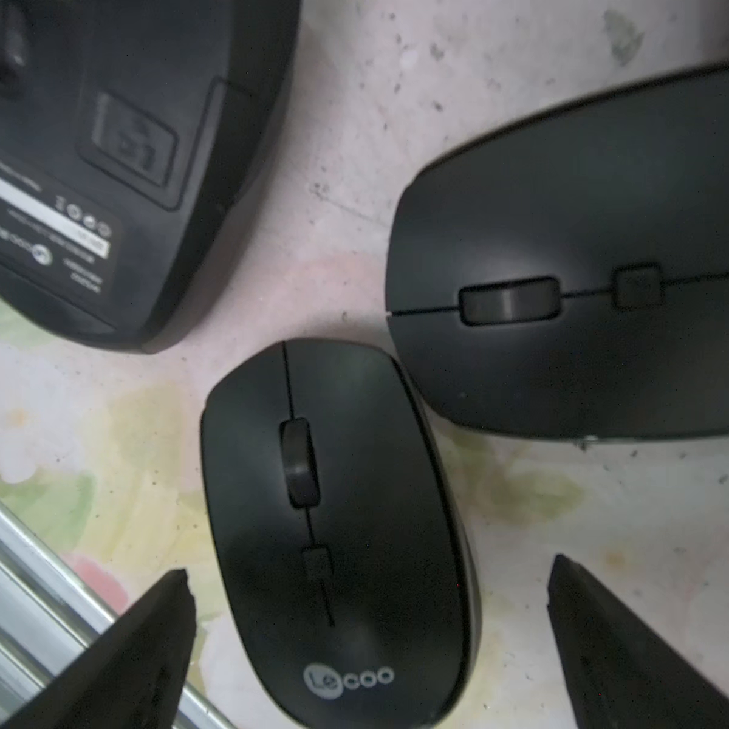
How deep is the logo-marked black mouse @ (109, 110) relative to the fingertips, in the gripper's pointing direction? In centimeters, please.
About 1.7 cm.

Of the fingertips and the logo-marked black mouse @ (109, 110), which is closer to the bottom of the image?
The fingertips.

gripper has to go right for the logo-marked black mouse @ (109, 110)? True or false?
False.

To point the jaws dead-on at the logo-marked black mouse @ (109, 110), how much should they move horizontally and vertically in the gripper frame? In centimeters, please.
4.5 cm left; 9.2 cm up.

